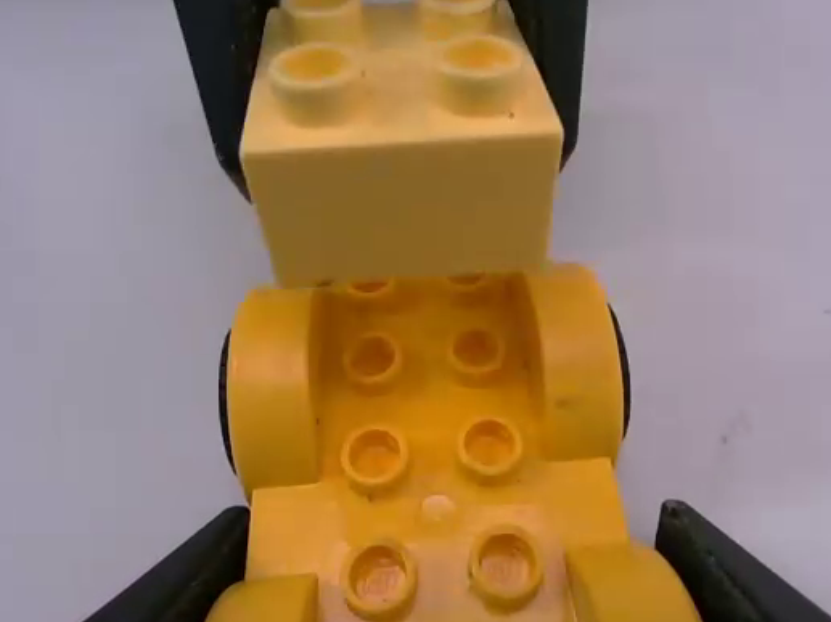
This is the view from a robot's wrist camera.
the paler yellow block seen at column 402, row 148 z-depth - 6 cm
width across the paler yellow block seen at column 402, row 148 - 3 cm
